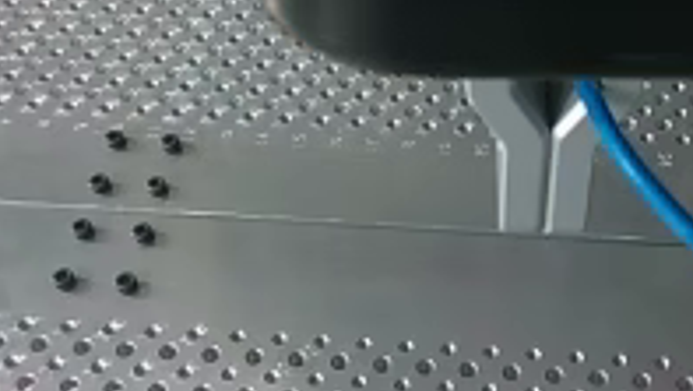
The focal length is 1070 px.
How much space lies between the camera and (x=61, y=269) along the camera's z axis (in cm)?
54.0

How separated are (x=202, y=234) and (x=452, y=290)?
0.429 feet

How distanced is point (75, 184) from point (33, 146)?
39 millimetres

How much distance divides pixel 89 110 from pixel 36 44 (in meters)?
0.067

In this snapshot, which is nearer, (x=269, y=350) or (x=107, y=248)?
(x=269, y=350)

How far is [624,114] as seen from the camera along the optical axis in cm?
58.3

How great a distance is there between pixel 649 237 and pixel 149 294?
0.817 ft

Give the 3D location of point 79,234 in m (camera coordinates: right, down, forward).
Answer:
(-0.133, 0.019, 0.554)

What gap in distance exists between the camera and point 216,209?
561 mm

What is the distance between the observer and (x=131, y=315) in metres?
0.525

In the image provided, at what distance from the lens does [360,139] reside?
1.916ft

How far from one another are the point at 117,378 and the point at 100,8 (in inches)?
10.06

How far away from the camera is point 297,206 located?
1.831ft

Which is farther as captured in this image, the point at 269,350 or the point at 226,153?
the point at 226,153

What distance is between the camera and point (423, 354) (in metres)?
0.499

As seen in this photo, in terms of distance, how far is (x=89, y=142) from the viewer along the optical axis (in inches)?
23.45

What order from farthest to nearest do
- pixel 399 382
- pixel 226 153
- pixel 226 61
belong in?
1. pixel 226 61
2. pixel 226 153
3. pixel 399 382

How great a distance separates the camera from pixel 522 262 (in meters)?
0.527

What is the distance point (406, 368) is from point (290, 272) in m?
0.079

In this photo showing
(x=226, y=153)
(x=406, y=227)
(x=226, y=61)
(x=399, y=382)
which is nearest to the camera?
(x=399, y=382)

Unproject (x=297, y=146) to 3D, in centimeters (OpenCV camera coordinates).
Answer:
(-2.6, -2.7, 58.5)

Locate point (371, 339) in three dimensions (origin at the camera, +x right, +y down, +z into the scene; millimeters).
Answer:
(12, 68, 506)

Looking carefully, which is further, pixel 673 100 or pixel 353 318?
pixel 673 100
